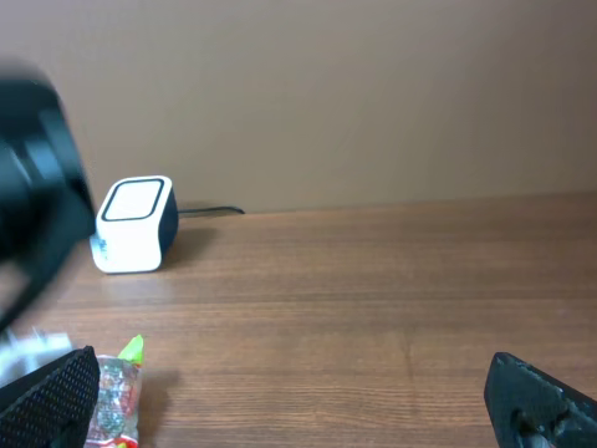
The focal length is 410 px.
The in-plane displacement between the gripper axis and the packet seen at x=115, y=418 amounts to 0.127 m left and 0.174 m down.
The approach depth from the fingertips to the packet seen at x=115, y=418 is about 0.128 m.
